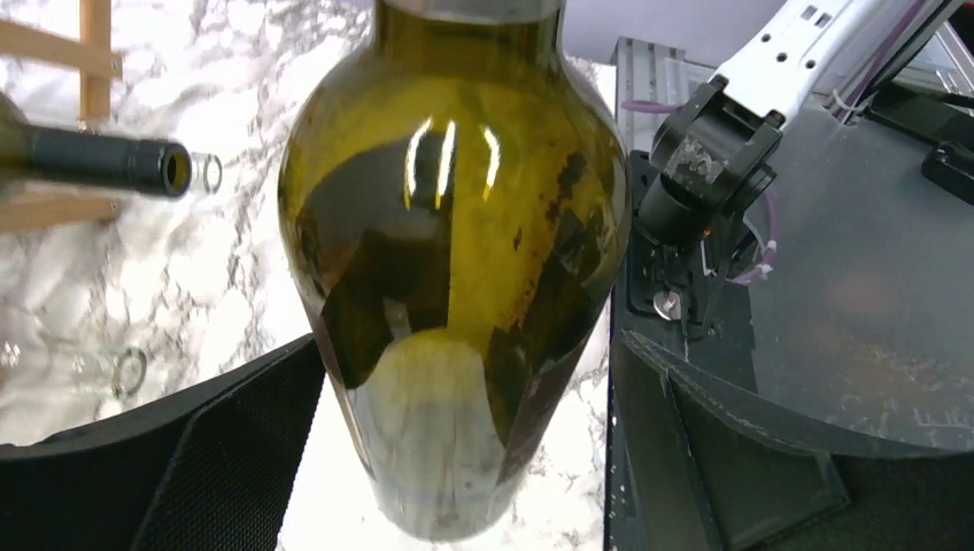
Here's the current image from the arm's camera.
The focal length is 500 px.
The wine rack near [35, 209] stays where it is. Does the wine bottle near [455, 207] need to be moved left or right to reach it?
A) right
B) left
B
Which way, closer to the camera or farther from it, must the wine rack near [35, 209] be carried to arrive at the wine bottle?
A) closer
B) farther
A
